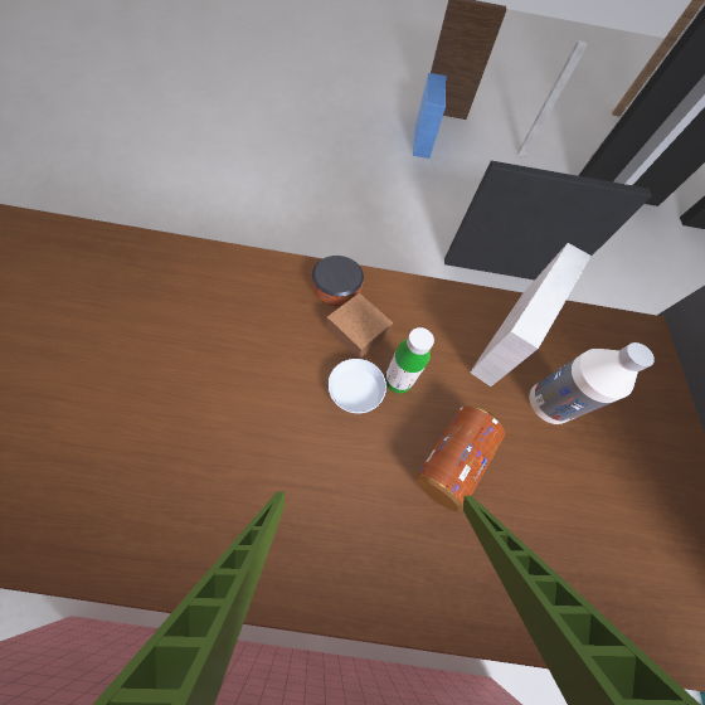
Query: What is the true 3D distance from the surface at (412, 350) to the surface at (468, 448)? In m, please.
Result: About 0.139 meters.
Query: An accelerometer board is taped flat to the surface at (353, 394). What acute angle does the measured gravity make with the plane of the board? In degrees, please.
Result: About 90 degrees.
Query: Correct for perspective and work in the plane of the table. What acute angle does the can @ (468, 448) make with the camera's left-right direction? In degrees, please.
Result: About 52 degrees.
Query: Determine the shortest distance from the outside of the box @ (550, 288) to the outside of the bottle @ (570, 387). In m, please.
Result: About 0.053 meters.
